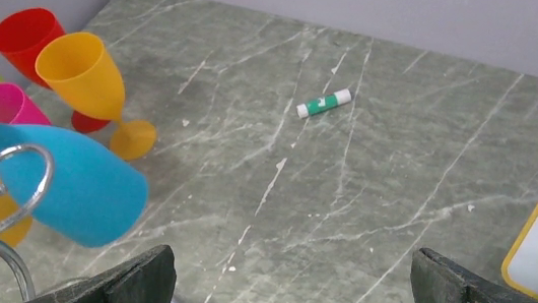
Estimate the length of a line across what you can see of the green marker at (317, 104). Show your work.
Actual size ≈ 8.4 cm
Edges: (297, 112), (350, 94)
Apparent size = √((350 - 297)² + (112 - 94)²) = 56 px
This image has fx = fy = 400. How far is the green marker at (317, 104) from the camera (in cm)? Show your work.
Depth = focal length · actual size / apparent size = 400 · 8.4 / 56 = 60.0 cm
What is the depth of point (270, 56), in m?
0.673
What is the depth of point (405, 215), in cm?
51.8
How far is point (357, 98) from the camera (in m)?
0.614
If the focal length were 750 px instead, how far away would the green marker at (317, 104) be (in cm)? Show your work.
Depth = focal length · actual size / apparent size = 750 · 8.4 / 56 = 112.5 cm
